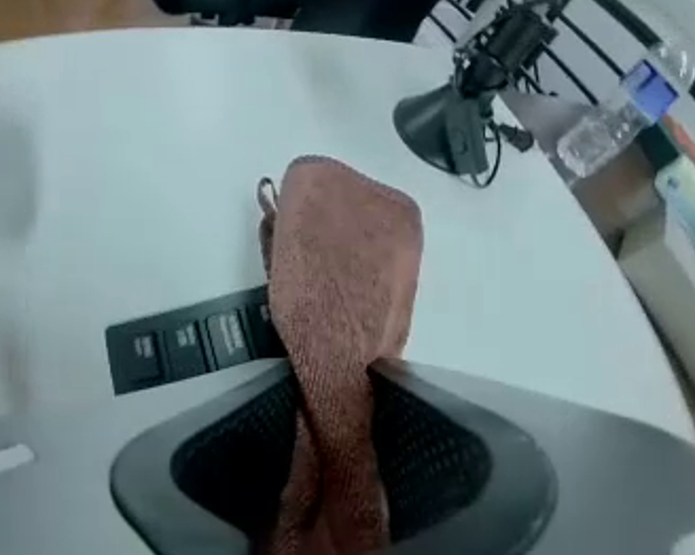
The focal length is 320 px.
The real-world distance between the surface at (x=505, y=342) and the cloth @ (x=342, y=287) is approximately 153 mm.
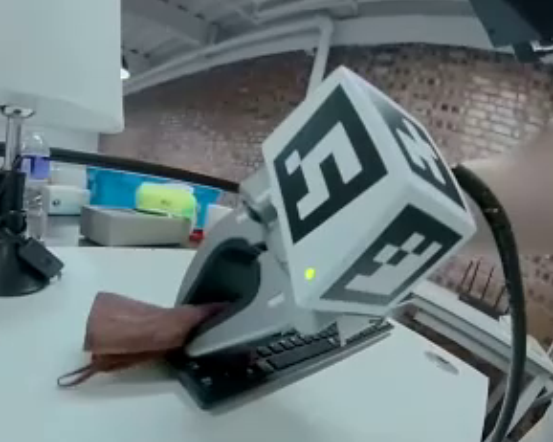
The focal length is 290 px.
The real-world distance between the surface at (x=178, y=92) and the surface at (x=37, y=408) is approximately 4512 mm.
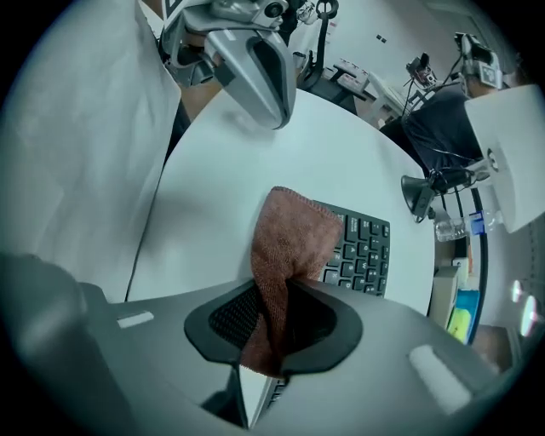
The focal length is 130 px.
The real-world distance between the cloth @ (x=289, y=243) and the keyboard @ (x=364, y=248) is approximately 94 mm.
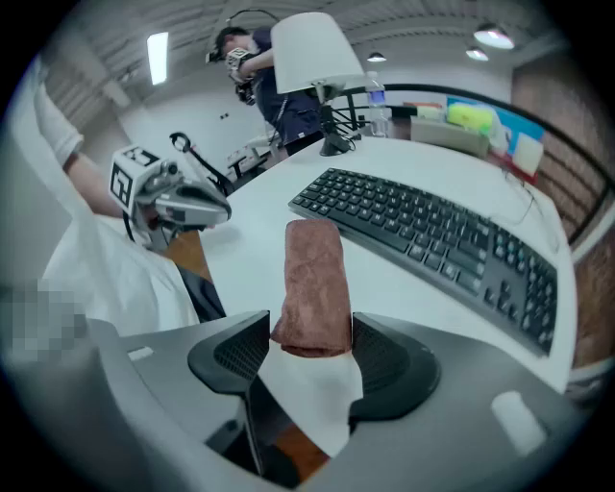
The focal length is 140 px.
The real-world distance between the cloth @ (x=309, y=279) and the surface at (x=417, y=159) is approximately 374 mm.
